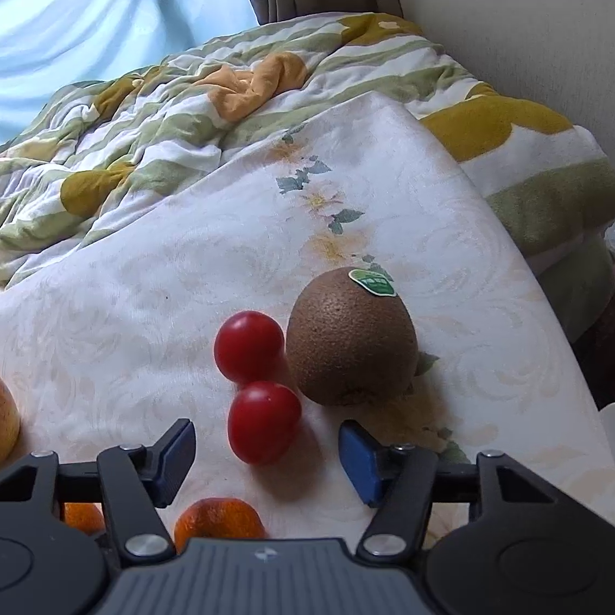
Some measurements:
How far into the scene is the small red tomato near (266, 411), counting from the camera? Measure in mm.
152 millimeters
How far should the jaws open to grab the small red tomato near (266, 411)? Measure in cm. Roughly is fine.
3 centimeters
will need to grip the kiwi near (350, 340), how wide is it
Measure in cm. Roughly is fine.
5 centimeters
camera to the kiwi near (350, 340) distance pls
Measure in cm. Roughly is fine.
14 centimeters
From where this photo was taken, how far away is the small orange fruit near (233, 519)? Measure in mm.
132 millimeters
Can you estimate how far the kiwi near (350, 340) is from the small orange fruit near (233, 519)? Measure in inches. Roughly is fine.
3 inches
